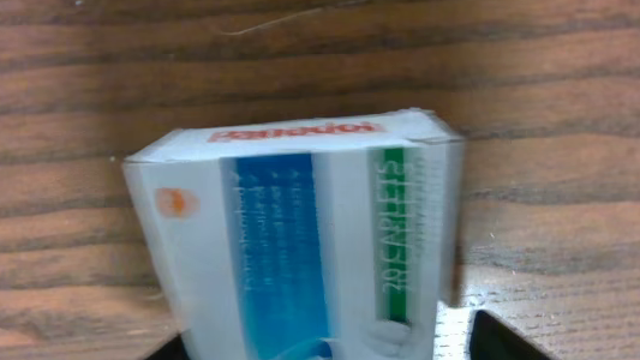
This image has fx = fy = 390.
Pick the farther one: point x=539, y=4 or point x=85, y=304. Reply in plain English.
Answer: I think point x=85, y=304.
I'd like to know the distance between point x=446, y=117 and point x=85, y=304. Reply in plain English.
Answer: It's about 10.5 centimeters.
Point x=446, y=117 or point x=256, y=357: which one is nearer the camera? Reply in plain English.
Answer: Closer: point x=256, y=357
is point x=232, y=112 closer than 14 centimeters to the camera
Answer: Yes
